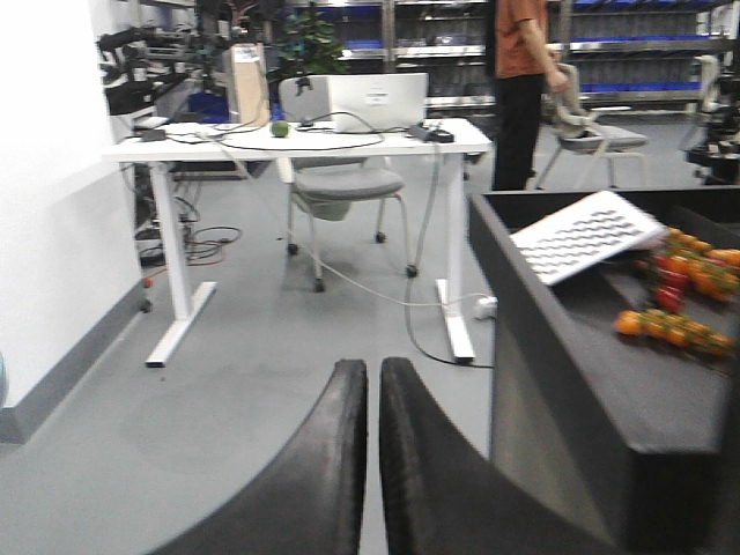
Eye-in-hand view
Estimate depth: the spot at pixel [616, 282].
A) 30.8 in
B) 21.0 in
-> A
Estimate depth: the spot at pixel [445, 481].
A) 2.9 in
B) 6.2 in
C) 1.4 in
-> A
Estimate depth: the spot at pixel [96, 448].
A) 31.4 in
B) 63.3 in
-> B
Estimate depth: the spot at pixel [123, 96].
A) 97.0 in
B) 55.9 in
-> A
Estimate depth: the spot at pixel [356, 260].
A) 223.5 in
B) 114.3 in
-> B
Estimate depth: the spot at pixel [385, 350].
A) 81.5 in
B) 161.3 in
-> A
